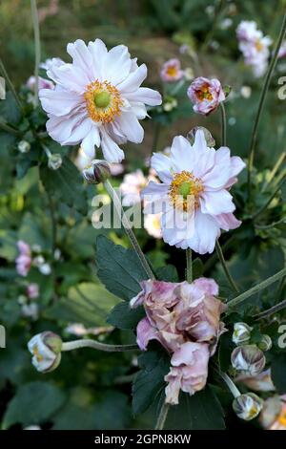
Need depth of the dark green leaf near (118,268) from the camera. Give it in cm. 51.3 centimeters
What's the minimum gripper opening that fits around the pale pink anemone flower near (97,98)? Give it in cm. 6.3 centimeters
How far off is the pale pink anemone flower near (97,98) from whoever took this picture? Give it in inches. 19.3 inches
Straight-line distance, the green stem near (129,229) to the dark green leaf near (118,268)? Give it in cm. 4.3 centimeters
